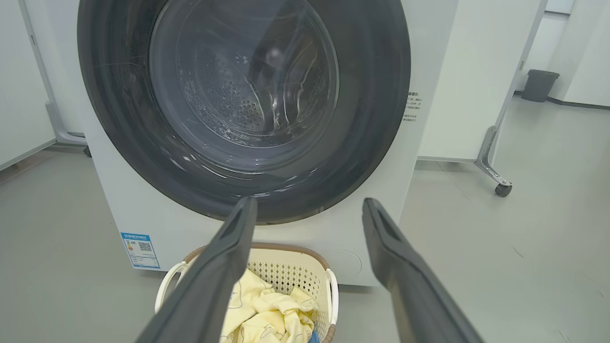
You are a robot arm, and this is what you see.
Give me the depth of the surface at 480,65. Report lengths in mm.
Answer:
1004
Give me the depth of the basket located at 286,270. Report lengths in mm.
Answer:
588
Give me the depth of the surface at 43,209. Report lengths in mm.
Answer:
852
